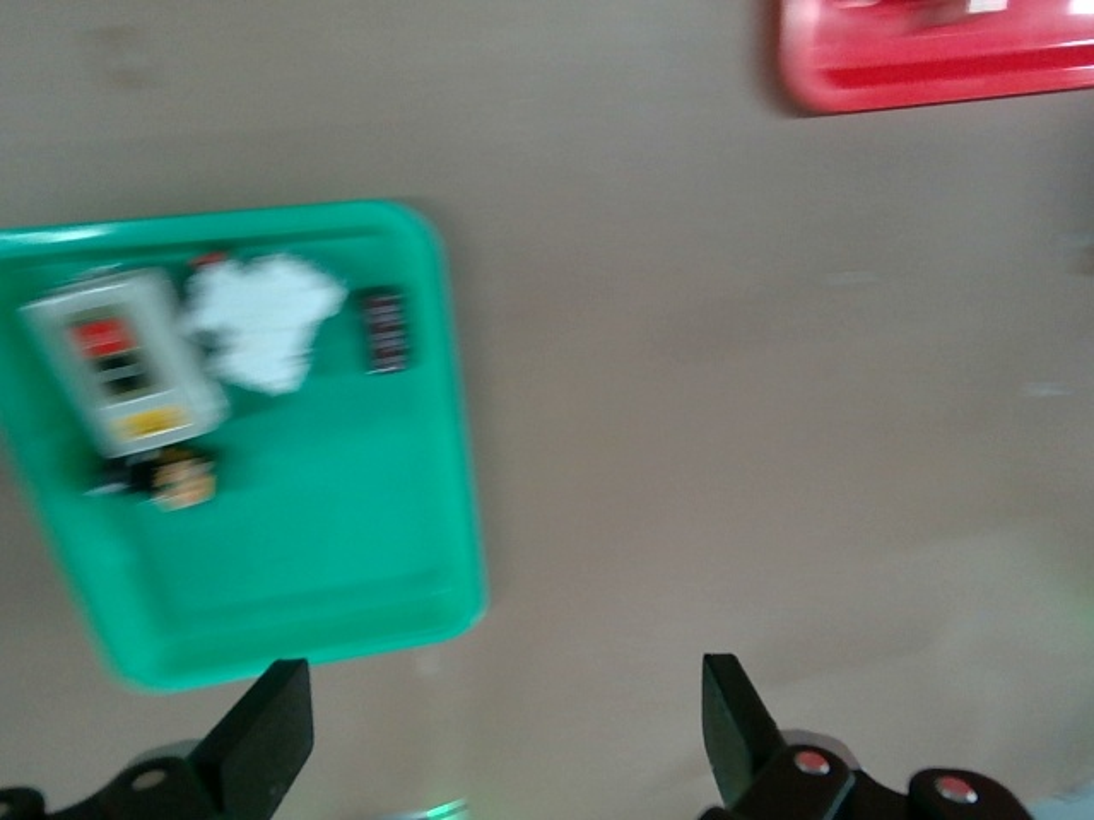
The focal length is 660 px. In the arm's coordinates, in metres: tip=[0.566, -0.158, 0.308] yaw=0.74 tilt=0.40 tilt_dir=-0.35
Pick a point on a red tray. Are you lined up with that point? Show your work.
Red tray: at (852, 55)
Spot straight below the gripper: (445, 320)
Gap right in the image ≈ 0.272 m
Gap up in the image ≈ 0.153 m
Image right, in the arm's axes = (cos(yaw), sin(yaw)) = (cos(0.74), sin(0.74)) = (0.738, 0.674)
Image up, in the arm's axes = (-sin(yaw), cos(yaw)) = (-0.674, 0.738)
Move = gap right × image right + gap up × image up = 0.272 × (0.738, 0.674) + 0.153 × (-0.674, 0.738) = (0.098, 0.296) m
Target = tip + move = (0.566, -0.158) + (0.098, 0.296) = (0.664, 0.138) m
Distance to move = √(0.098² + 0.296²) = 0.312 m
Lined up (within 0.02 m)? 0.312 ≥ 0.02, so no
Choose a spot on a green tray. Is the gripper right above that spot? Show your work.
Green tray: at (332, 550)
Spot straight below the gripper: (445, 320)
Gap right in the image ≈ -0.098 m
Gap up in the image ≈ -0.176 m
Image right, in the arm's axes = (cos(yaw), sin(yaw)) = (cos(0.74), sin(0.74)) = (0.738, 0.674)
Image up, in the arm's axes = (-sin(yaw), cos(yaw)) = (-0.674, 0.738)
Move = gap right × image right + gap up × image up = -0.098 × (0.738, 0.674) + (-0.176) × (-0.674, 0.738) = (0.046, -0.196) m
Target = tip + move = (0.566, -0.158) + (0.046, -0.196) = (0.612, -0.354) m
Distance to move = √(0.046² + (-0.196)²) = 0.201 m
Lined up (within 0.02 m)? 0.201 ≥ 0.02, so no
